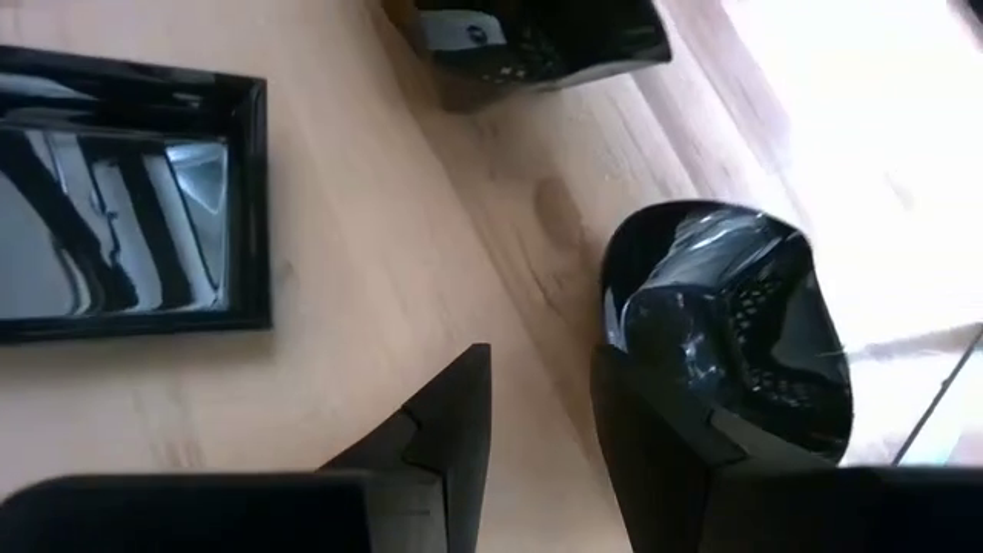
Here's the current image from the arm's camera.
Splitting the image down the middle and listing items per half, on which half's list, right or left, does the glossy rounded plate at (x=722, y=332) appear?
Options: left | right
right
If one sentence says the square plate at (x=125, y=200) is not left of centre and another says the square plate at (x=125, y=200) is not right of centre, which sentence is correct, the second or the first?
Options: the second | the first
the second
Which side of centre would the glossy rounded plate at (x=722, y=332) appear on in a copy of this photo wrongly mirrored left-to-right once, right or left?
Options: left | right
left
